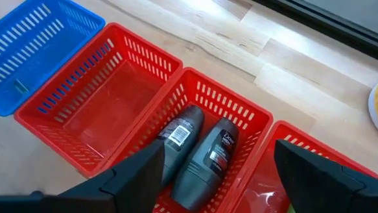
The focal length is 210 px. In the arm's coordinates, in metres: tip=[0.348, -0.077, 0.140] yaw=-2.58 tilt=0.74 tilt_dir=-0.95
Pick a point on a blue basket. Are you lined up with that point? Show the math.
Blue basket: at (43, 45)
Going straight down, the gripper lands at: (220, 176)
Offset right in the picture ~ -0.250 m
Offset up in the picture ~ 0.181 m
Picture right, in the arm's axes = (cos(yaw), sin(yaw)) = (cos(-2.58), sin(-2.58)) = (-0.846, -0.533)
Picture up, in the arm's axes = (-sin(yaw), cos(yaw)) = (0.533, -0.846)
Move = offset right * picture right + offset up * picture up = -0.250 * (-0.846, -0.533) + 0.181 * (0.533, -0.846) = (0.308, -0.020) m
New position = tip + move = (0.348, -0.077) + (0.308, -0.020) = (0.656, -0.097) m
Distance to move = sqrt(0.308**2 + (-0.020)**2) = 0.309 m
Lined up (within 0.02 m)? 0.309 >= 0.02, so no
